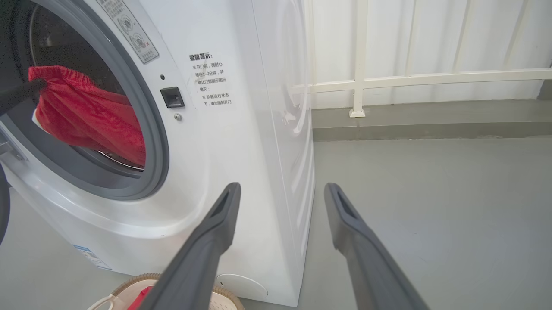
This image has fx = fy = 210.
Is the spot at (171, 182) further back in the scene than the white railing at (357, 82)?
no
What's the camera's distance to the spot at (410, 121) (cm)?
82.6 cm
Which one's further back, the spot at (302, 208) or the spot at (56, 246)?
the spot at (56, 246)
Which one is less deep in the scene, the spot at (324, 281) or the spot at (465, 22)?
the spot at (324, 281)
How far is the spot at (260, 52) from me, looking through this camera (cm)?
20.4 cm
